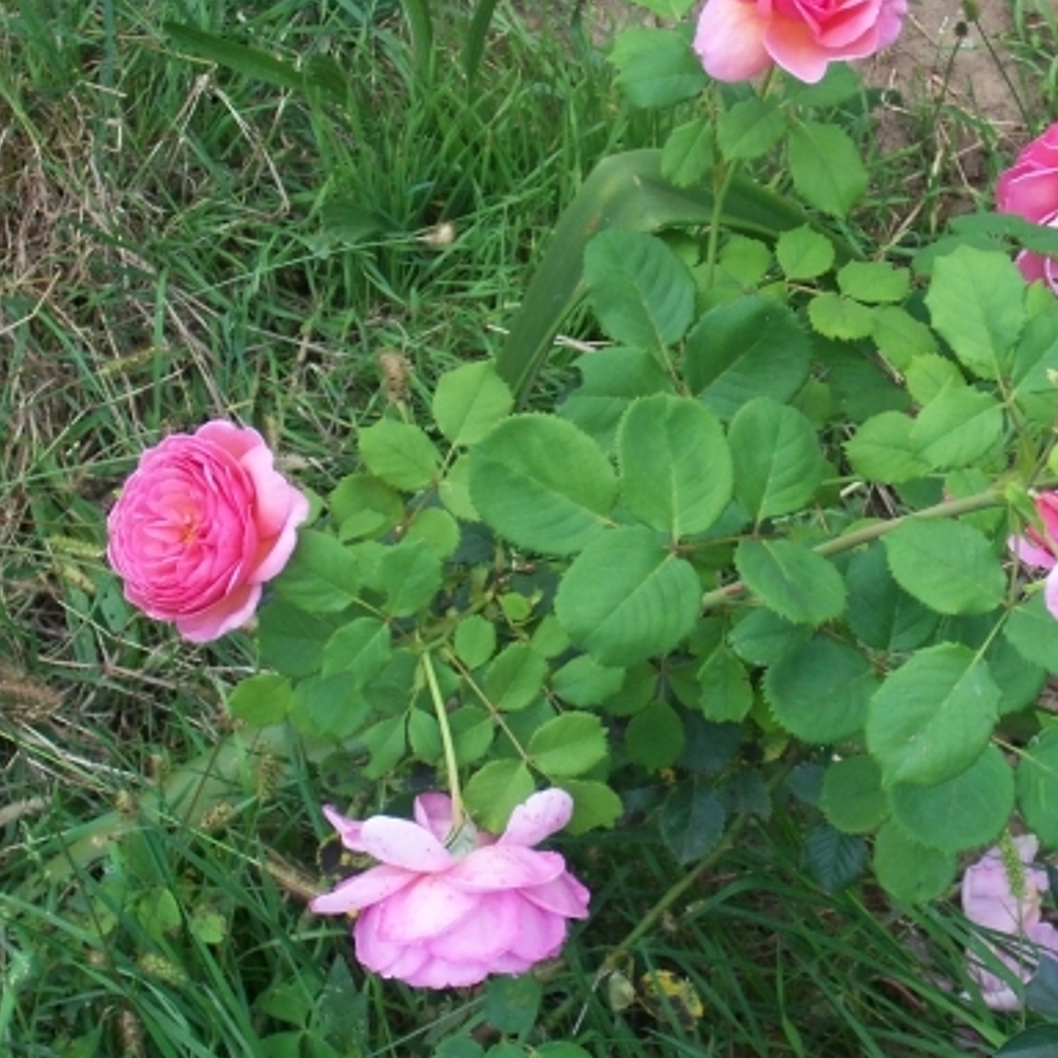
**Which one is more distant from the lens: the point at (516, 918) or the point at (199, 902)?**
The point at (199, 902)

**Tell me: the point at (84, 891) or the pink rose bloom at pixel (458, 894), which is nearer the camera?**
The pink rose bloom at pixel (458, 894)

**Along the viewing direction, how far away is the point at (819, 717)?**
37.8 inches

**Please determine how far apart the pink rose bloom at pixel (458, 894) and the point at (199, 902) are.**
8.7 inches

